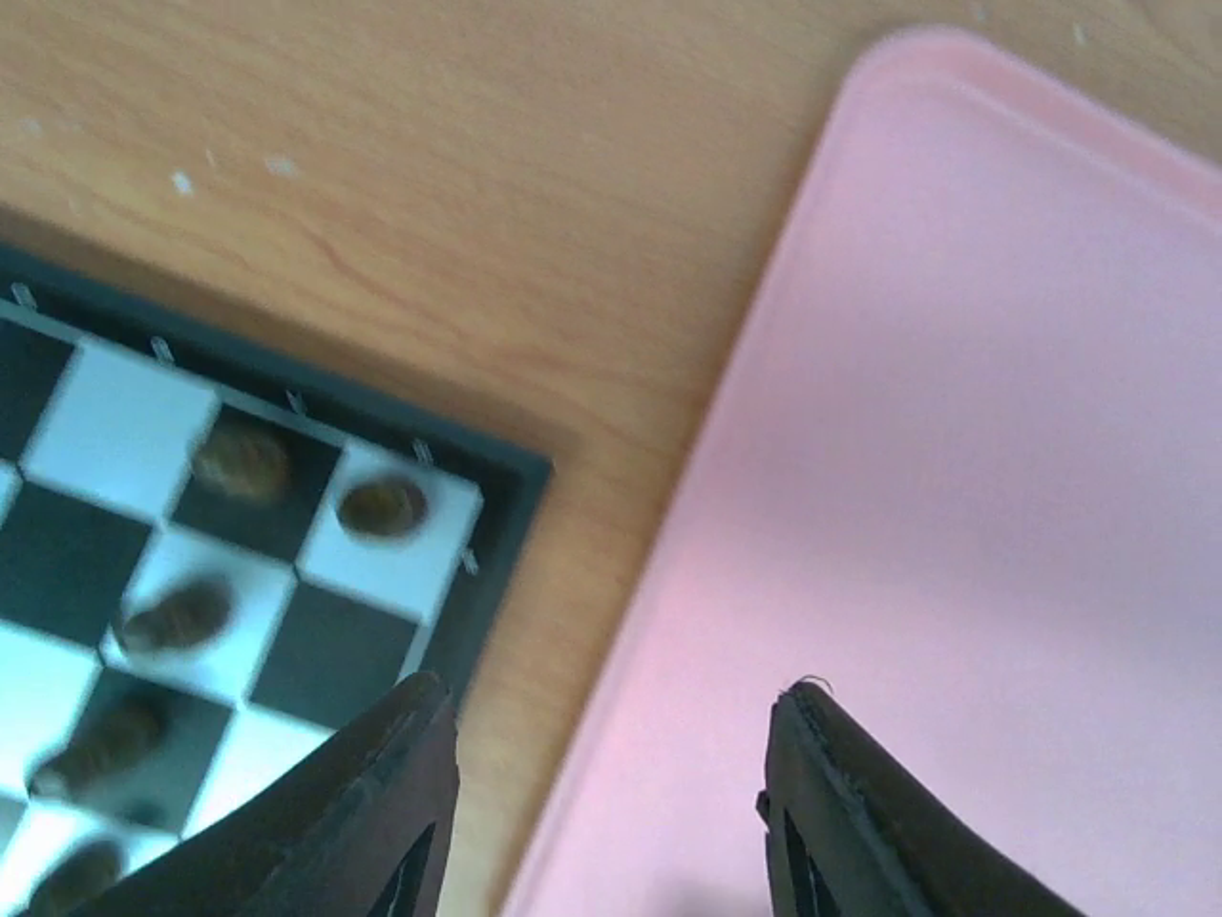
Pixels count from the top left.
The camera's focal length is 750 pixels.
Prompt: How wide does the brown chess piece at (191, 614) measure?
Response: approx. 0.012 m

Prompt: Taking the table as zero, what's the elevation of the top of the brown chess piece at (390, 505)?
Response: approx. 0.047 m

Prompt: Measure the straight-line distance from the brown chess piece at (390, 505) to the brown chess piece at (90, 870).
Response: approx. 0.102 m

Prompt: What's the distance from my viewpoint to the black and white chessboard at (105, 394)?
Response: approx. 0.167 m

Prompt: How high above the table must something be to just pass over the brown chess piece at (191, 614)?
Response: approx. 0.043 m

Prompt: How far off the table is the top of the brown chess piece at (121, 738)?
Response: approx. 0.042 m

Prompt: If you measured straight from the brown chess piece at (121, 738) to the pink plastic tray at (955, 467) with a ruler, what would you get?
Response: approx. 0.217 m

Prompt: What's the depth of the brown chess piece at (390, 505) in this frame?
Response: approx. 0.146 m

